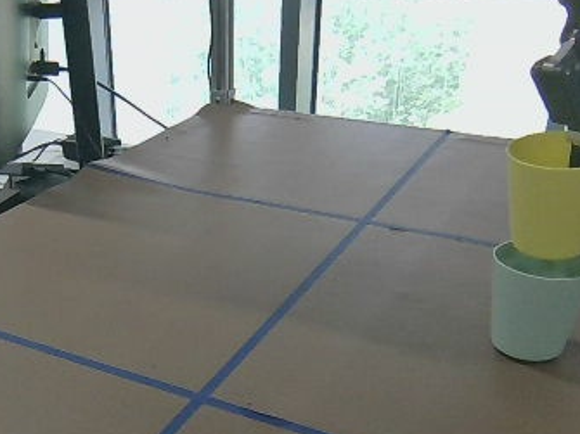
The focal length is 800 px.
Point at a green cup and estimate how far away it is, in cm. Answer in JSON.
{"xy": [541, 294], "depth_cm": 62.8}
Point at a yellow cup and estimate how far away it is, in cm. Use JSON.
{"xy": [556, 199], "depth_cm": 60.4}
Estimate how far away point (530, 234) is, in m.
0.633
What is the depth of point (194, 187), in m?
1.039
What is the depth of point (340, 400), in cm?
62.6
